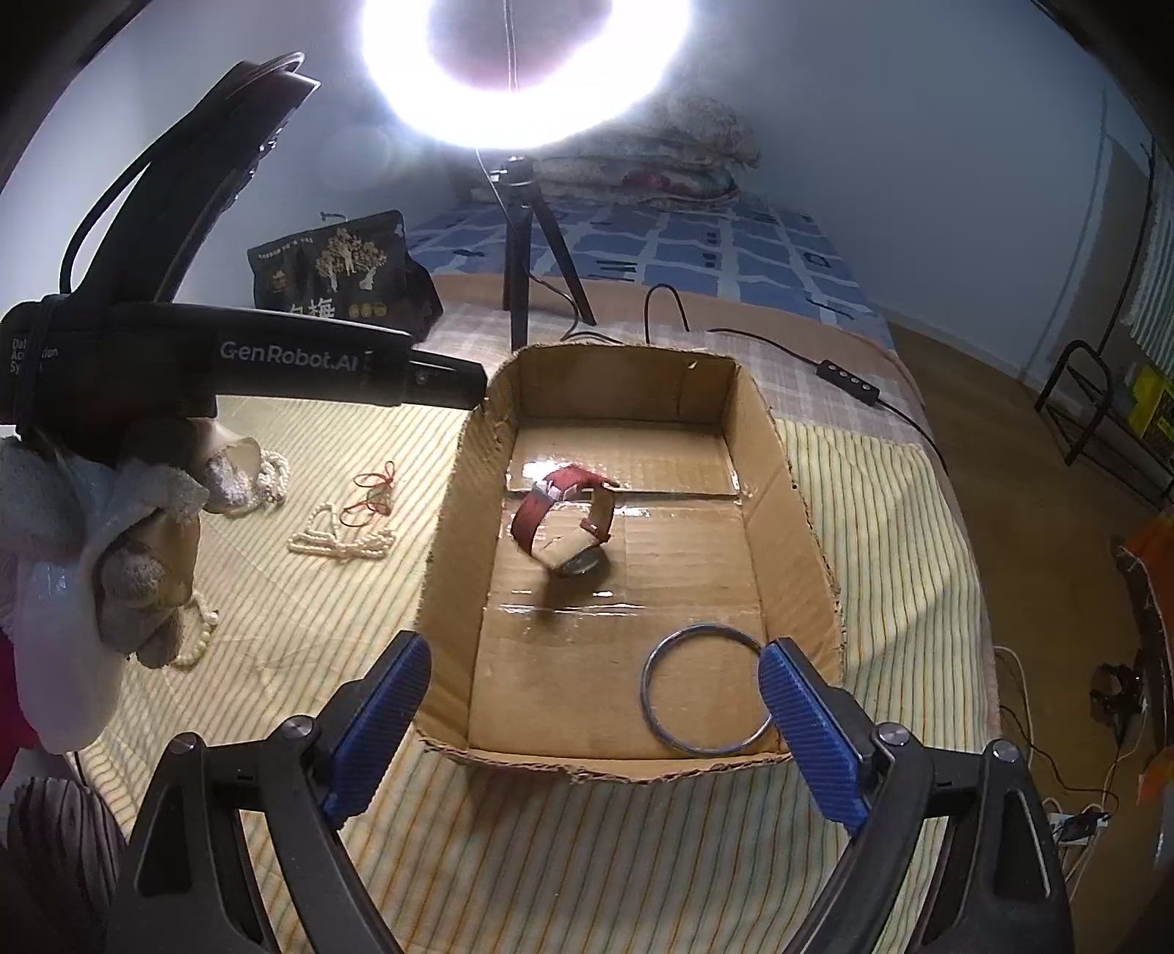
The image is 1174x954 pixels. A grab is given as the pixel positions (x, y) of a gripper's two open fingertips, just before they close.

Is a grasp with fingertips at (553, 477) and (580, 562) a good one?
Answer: Yes

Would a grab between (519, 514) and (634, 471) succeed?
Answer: No

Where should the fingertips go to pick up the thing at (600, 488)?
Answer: [[499, 531], [623, 491]]

